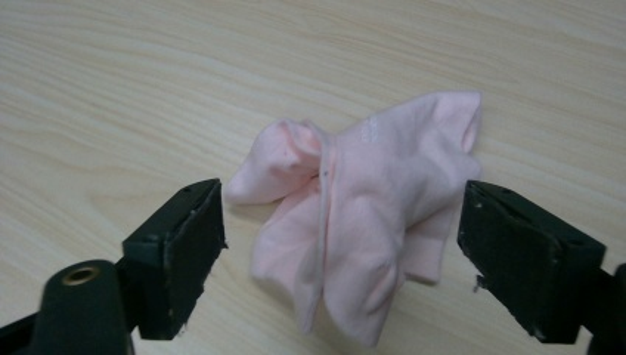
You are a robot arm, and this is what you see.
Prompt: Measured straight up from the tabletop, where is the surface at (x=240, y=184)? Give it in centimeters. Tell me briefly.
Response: Its height is 2.0 centimetres.

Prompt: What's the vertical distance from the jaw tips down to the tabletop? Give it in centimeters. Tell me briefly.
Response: The tips are 7.3 centimetres up.

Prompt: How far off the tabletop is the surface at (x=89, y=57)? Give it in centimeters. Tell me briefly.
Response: It's 0.0 centimetres up.

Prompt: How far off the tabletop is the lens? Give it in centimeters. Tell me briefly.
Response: It's 18.0 centimetres up.

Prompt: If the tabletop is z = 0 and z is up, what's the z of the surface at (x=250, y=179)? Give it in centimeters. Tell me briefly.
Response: Its height is 2.4 centimetres.

